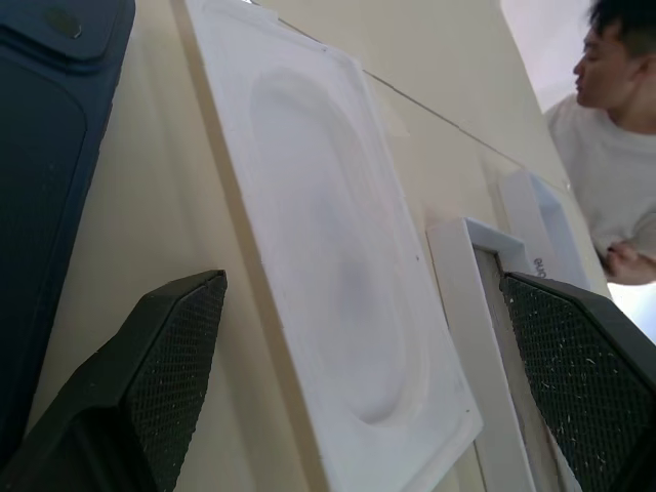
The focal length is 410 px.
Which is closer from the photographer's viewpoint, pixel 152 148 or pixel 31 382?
pixel 31 382

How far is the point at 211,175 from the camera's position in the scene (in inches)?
4.72

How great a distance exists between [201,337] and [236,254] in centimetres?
3.6

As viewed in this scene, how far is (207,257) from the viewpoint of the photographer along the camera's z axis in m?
0.11

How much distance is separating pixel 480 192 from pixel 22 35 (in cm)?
28.9

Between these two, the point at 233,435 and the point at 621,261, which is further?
the point at 621,261

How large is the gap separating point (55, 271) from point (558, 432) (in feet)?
0.33

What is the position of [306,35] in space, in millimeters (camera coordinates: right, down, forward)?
(-10, -97, 184)

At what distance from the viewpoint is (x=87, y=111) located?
90 mm

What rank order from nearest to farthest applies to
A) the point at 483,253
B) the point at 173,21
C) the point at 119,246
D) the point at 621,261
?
the point at 119,246 < the point at 173,21 < the point at 483,253 < the point at 621,261

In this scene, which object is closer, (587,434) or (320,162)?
(587,434)

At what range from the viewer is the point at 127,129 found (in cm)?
10.6

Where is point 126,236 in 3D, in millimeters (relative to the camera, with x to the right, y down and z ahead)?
(-48, -3, 95)

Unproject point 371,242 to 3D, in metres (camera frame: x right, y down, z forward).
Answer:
(0.017, -0.002, 0.164)

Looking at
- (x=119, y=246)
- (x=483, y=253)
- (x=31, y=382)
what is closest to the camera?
(x=31, y=382)

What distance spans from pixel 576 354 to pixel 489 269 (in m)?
0.20

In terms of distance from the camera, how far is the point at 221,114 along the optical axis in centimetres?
12.5

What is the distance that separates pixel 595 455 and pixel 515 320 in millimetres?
35

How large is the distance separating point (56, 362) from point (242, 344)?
0.04 meters

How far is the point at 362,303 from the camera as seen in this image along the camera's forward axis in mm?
146

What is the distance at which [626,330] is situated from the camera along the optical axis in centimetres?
6.6

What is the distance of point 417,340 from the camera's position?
161mm

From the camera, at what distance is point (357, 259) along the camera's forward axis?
0.15 m
